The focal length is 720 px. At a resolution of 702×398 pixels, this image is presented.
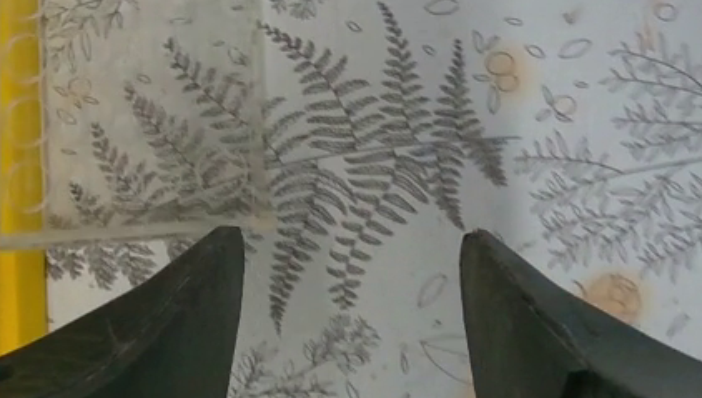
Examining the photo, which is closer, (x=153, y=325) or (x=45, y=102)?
(x=153, y=325)

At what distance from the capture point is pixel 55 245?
9.24 inches

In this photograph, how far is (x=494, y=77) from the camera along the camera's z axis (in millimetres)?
232

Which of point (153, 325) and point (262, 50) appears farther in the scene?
point (262, 50)

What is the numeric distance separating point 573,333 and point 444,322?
5.61 inches

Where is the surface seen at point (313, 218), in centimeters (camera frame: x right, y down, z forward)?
(-1.2, 0.6, 23.5)

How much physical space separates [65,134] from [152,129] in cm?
3.0

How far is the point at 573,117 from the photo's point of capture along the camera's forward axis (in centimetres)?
23.0

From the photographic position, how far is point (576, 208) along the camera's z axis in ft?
0.753

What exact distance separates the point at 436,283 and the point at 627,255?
61 millimetres

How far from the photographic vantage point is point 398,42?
9.24 inches

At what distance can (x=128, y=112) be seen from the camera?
239 mm

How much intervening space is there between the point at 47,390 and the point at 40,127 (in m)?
0.190

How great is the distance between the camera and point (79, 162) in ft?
0.787

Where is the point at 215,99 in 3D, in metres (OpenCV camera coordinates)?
(-0.045, -0.033, 0.238)

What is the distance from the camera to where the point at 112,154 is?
0.785 ft

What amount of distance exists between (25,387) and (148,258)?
0.172 metres

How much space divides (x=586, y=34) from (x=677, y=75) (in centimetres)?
3.2

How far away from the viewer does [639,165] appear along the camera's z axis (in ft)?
0.750

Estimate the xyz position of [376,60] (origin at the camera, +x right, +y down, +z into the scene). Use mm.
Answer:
(8, -46, 235)

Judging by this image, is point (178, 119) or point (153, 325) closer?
point (153, 325)
